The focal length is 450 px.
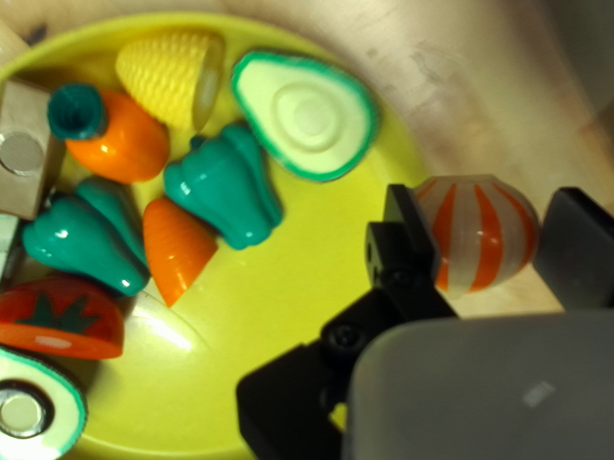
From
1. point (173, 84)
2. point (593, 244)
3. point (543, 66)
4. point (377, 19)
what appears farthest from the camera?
point (543, 66)

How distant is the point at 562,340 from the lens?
0.074 m

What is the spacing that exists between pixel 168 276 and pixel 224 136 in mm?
66

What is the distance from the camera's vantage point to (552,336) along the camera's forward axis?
0.246ft

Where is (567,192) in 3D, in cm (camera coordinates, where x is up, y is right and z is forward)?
(1.2, 8.2, 14.4)

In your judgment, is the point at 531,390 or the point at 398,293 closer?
the point at 531,390

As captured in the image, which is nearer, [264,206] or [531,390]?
[531,390]

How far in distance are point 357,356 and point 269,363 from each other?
20 mm

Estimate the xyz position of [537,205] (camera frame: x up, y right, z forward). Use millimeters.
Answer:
(15, 137, 273)

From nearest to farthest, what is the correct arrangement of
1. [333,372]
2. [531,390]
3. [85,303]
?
1. [531,390]
2. [333,372]
3. [85,303]

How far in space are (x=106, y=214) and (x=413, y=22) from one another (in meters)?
0.169

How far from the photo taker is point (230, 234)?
0.701ft

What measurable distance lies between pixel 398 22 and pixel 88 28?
13.7 cm

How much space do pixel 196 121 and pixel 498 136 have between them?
0.165 metres

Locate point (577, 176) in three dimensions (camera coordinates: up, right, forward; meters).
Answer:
(0.032, 0.161, 0.273)

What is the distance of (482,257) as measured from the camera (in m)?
0.141

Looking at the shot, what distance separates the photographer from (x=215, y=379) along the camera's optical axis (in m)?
0.256

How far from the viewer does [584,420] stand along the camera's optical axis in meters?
0.062

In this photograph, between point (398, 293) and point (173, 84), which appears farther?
point (173, 84)

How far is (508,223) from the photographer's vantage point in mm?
143

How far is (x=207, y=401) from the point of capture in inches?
10.23

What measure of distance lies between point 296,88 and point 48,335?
14.7 centimetres

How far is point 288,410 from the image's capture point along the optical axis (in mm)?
88
